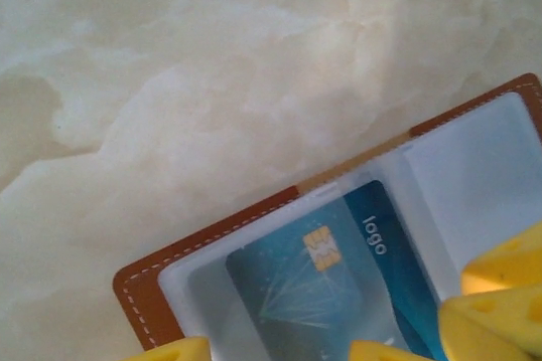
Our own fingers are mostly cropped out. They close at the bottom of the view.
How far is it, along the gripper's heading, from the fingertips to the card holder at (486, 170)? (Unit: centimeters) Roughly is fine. 5
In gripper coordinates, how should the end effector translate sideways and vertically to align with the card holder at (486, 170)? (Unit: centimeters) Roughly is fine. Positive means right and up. (+7, +3)
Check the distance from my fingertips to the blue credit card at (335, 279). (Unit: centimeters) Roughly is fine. 3
